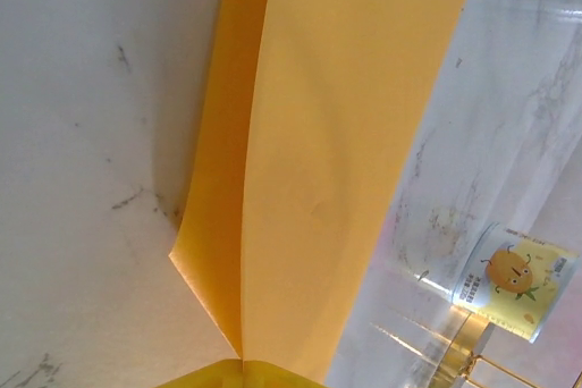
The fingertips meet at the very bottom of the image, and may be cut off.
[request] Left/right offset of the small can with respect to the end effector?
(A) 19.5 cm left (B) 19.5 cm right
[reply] (B) 19.5 cm right
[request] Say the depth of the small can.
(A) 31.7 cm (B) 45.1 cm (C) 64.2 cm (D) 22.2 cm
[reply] (A) 31.7 cm
